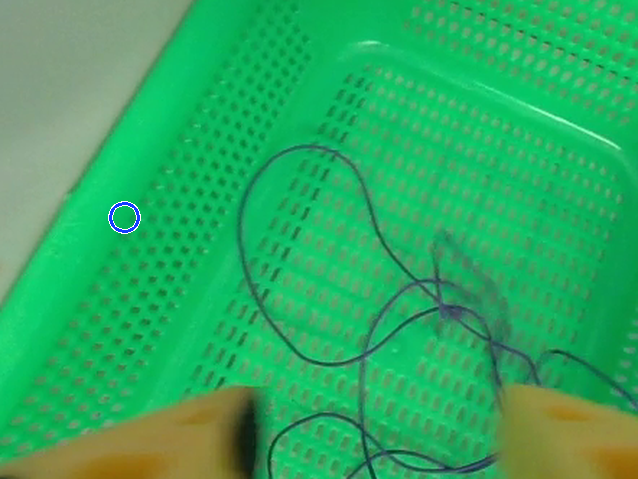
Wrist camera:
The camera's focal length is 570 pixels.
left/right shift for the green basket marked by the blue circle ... left by 8.9 cm
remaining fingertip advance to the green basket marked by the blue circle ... 10.9 cm
